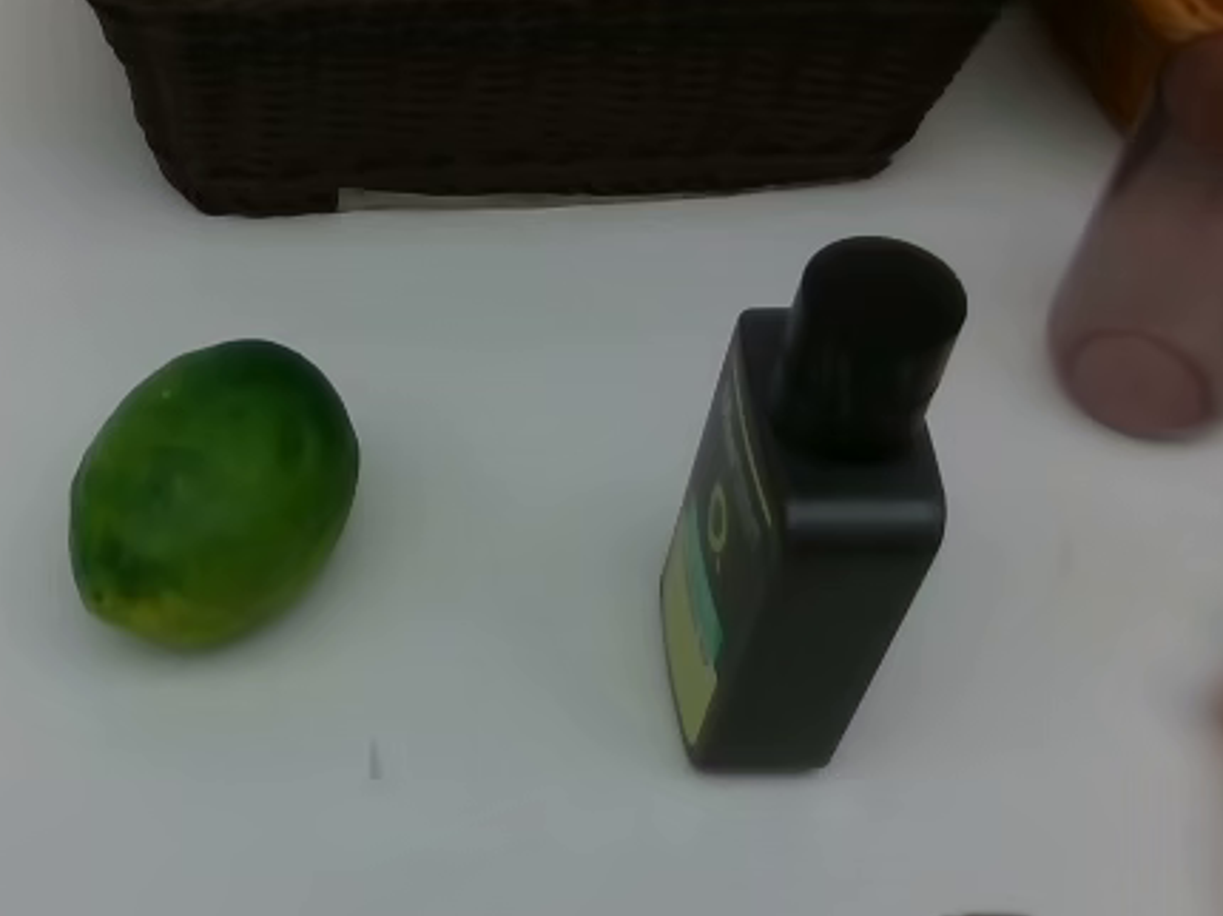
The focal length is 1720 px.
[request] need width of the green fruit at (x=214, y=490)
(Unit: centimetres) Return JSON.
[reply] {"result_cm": 6.3}
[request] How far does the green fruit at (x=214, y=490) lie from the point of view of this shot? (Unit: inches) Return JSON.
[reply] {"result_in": 15.4}
